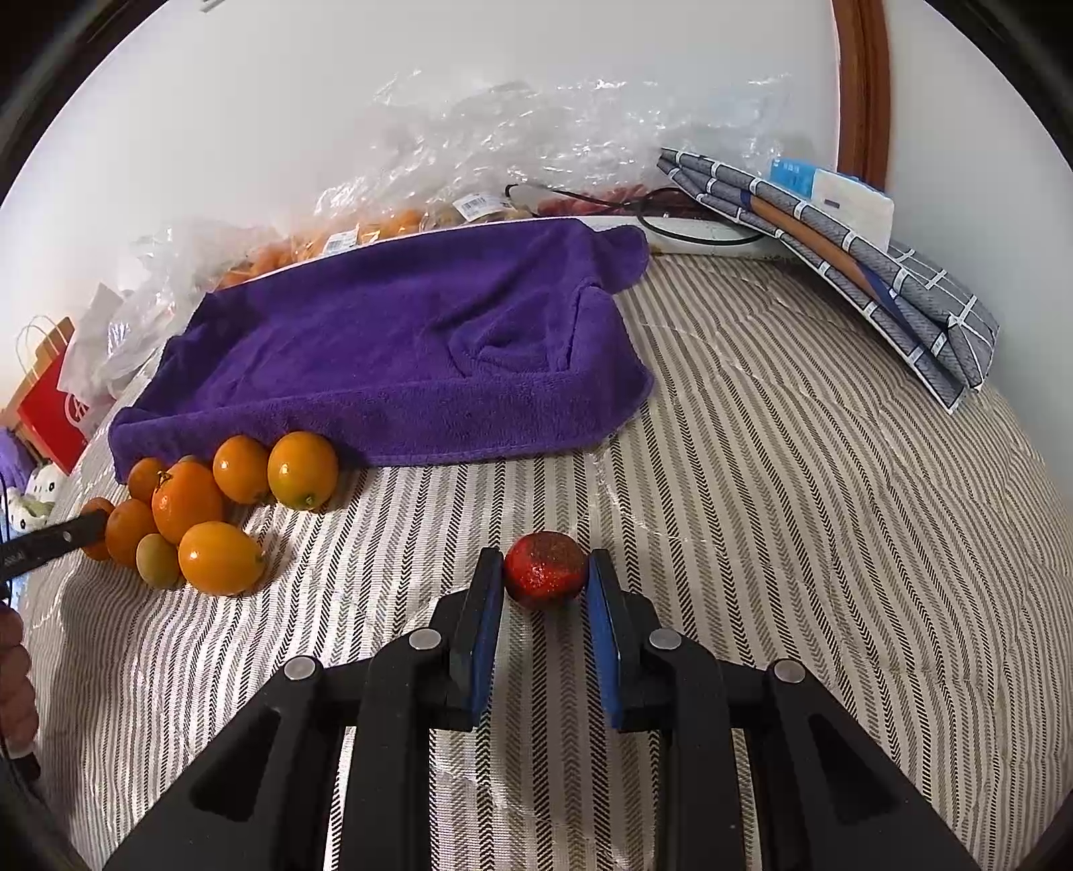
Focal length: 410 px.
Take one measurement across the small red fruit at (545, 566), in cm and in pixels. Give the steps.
Physical size ≈ 2.2 cm
Edges: (545, 530), (545, 607)
Size in the image = 607 − 530 = 77 px
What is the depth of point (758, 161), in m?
0.33
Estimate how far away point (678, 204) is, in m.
0.30
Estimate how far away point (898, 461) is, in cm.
14.7
